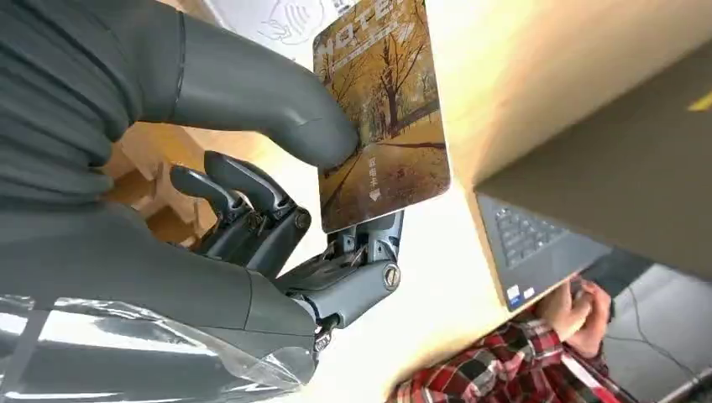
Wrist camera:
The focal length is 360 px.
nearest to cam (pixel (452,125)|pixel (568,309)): pixel (452,125)
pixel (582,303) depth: 0.640m
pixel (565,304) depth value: 0.625m
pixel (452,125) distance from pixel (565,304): 0.467m
